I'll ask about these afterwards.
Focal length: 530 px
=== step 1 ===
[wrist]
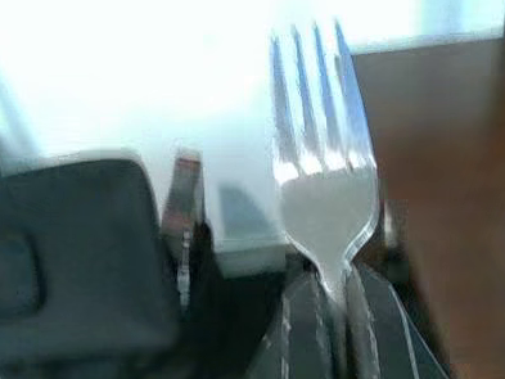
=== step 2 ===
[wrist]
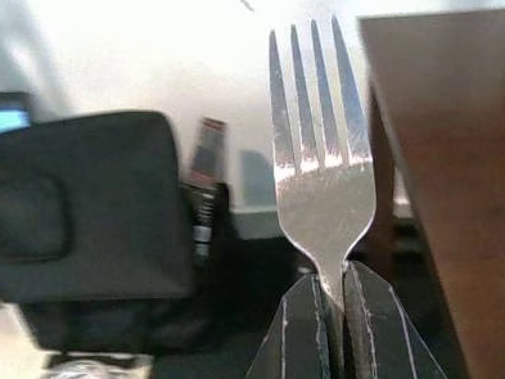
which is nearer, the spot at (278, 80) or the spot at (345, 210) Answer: the spot at (345, 210)
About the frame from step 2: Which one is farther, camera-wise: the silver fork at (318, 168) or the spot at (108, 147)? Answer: the spot at (108, 147)
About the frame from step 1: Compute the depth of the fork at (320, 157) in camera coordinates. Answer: roughly 13.5 cm
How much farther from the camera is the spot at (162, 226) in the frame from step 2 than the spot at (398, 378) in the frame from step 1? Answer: 84.0 cm
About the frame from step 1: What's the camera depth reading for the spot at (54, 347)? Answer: roughly 90.8 cm
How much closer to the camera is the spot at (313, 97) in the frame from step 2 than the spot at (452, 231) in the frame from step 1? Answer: 16.8 cm
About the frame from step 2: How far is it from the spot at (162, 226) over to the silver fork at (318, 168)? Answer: roughly 80.5 cm
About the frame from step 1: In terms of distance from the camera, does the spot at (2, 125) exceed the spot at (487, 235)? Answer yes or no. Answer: yes
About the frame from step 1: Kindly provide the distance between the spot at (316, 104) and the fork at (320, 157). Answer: roughly 2.0 cm
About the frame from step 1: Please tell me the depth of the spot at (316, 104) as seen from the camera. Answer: roughly 14.8 cm
